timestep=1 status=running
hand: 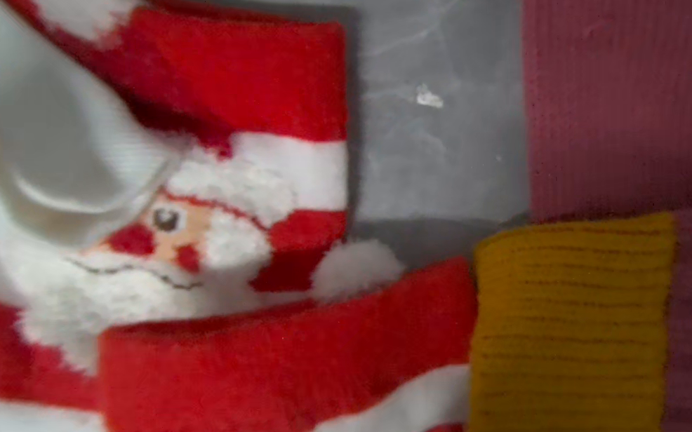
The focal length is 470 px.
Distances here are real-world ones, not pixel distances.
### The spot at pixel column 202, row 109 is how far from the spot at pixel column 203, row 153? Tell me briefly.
Looks like 9 mm.

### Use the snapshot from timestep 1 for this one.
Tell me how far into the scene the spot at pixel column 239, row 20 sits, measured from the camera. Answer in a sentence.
I'd estimate 110 mm.

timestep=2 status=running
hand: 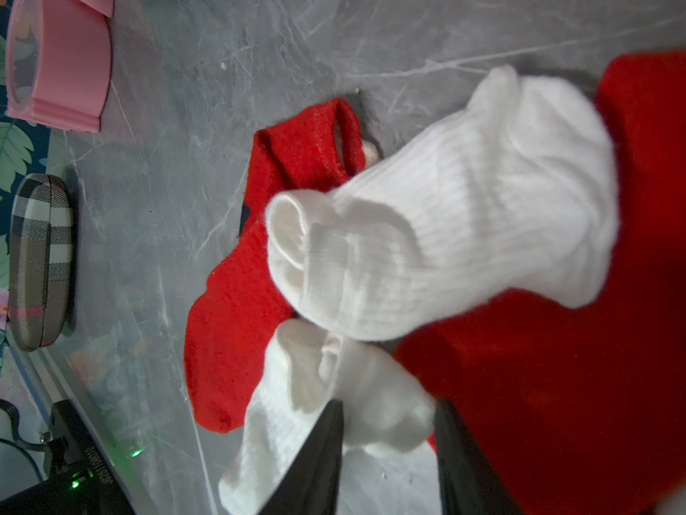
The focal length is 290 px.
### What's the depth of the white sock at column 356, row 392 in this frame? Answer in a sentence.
The white sock at column 356, row 392 sits about 97 mm away.

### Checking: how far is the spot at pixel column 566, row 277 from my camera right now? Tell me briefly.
Looks like 75 mm.

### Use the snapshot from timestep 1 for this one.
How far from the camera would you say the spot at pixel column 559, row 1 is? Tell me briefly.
About 78 mm from the camera.

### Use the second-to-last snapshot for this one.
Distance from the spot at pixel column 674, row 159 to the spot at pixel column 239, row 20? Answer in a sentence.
The distance is about 93 mm.

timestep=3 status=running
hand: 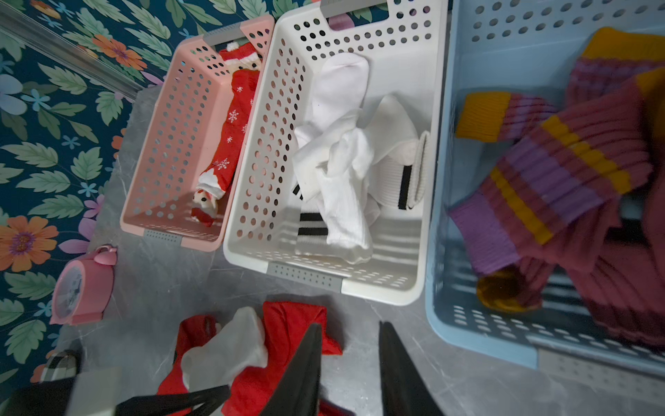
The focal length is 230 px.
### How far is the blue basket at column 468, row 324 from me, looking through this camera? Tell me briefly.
167 mm from the camera.

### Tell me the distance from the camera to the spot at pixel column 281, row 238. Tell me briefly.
323 mm from the camera.

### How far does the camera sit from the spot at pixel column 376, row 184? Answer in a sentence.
Its depth is about 265 mm.

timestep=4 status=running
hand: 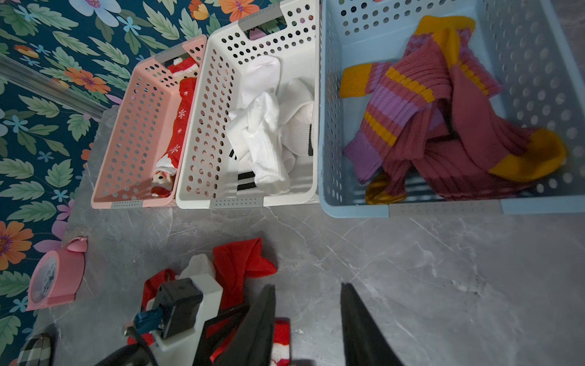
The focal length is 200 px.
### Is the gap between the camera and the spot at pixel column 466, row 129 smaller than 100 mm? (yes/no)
No

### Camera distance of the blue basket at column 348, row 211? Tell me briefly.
197 mm, roughly.

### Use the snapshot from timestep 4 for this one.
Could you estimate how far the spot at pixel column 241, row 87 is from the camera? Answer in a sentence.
That's 420 mm.

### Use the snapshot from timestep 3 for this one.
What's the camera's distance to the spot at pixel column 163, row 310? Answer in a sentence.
The depth is 387 mm.

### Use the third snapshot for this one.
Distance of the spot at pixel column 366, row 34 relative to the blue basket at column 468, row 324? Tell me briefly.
About 318 mm apart.

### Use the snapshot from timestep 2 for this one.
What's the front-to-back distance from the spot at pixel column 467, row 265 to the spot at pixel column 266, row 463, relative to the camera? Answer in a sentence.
It's 50 mm deeper.

